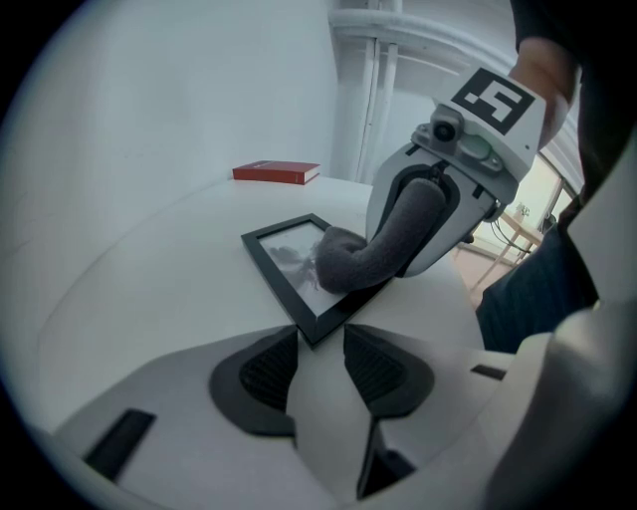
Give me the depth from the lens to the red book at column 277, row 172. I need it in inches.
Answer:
15.4
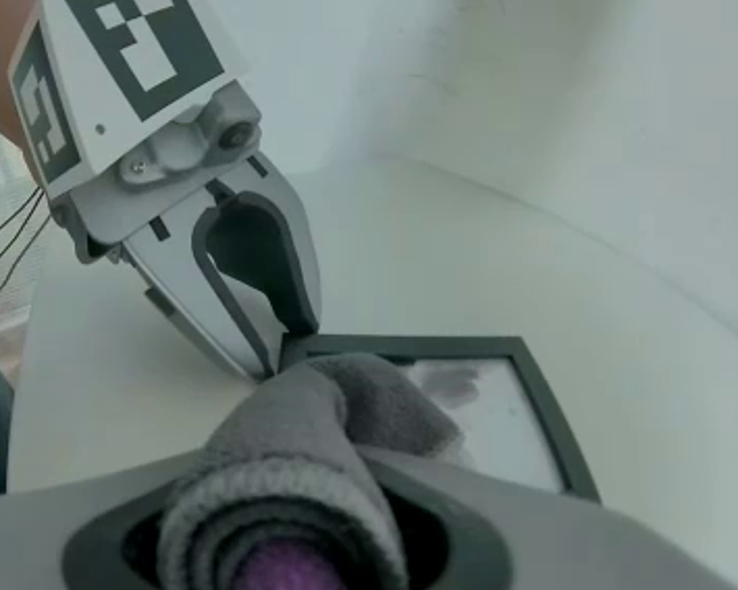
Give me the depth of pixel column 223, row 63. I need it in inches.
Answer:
4.1
